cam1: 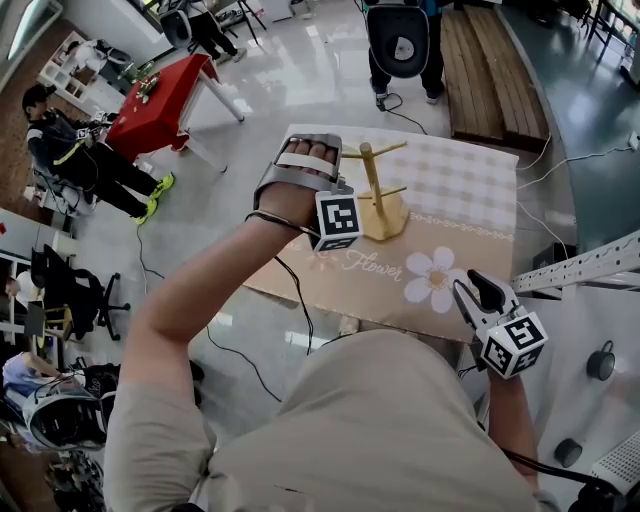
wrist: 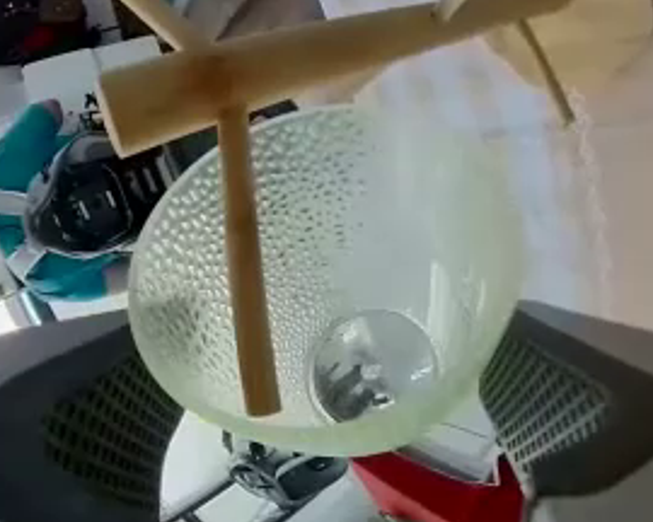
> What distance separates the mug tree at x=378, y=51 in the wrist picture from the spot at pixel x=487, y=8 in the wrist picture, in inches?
3.6in
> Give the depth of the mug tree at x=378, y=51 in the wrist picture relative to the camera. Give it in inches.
4.2in
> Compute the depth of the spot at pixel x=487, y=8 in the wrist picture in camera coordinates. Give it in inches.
5.6in
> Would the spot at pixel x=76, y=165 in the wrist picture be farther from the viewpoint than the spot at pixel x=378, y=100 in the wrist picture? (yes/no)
yes
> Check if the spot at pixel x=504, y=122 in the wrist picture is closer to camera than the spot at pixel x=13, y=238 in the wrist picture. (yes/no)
yes
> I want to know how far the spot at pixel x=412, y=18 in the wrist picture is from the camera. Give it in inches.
4.4in
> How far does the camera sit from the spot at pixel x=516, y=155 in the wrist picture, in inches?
13.5in
